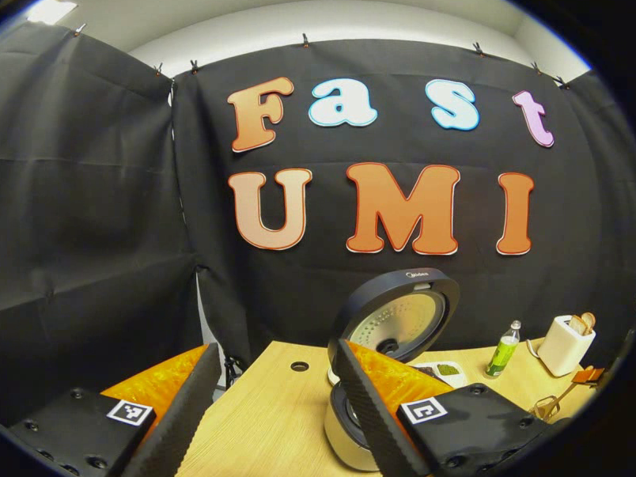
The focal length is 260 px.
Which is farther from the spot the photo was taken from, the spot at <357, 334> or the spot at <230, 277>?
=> The spot at <230, 277>.
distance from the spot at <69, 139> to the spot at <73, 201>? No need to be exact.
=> 221 mm.
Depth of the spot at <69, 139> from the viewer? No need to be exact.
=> 400 mm.
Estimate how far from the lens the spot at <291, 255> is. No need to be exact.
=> 913 mm.
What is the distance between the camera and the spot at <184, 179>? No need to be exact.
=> 949 mm.
